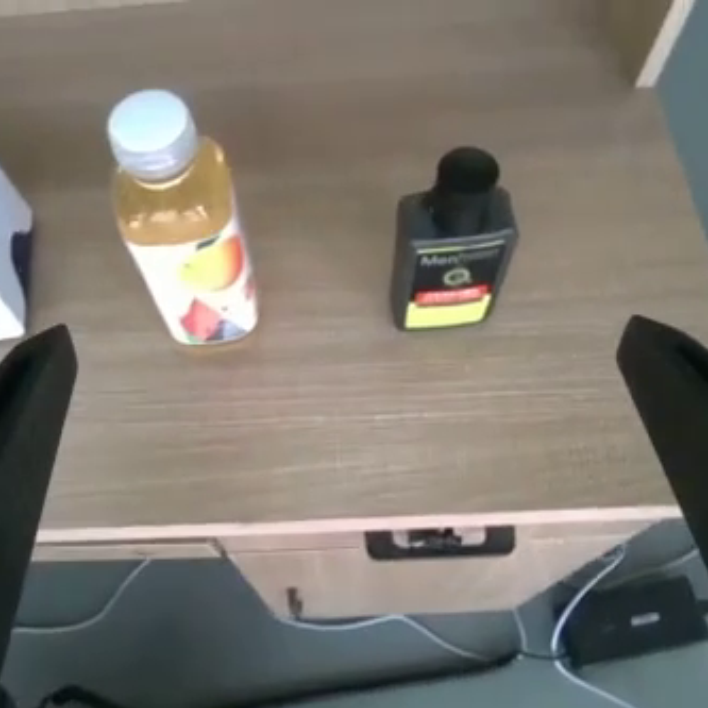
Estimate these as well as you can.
the nearby black bottle @ column 456, row 251 width (real) (millimetres): 62
